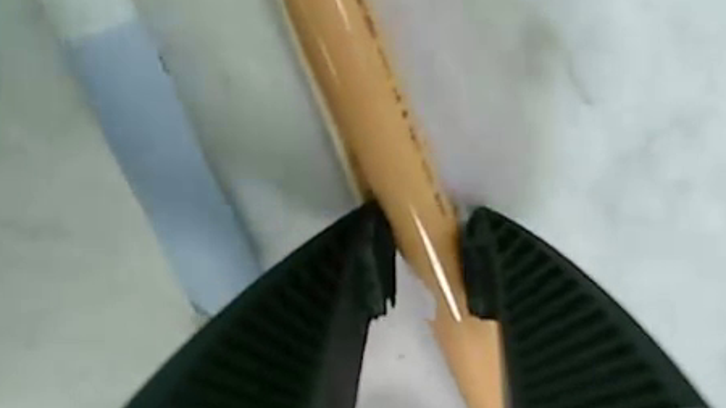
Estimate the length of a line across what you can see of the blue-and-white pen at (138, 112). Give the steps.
Physical size ≈ 1.3 cm
Endpoints: (102, 131), (177, 94)
Size in pixels = sqrt((177 - 102)^2 + (131 - 94)^2) = 84 px
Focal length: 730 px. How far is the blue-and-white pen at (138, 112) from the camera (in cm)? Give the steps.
Distance from the camera = focal length * physical size / size in pixels = 730 * 1.3 / 84 = 11.3 cm
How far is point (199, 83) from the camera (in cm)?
12.2
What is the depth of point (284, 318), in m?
0.10
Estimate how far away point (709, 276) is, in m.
0.14
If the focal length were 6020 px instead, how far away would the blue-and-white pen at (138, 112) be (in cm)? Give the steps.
Distance from the camera = focal length * physical size / size in pixels = 6020 * 1.3 / 84 = 93.2 cm
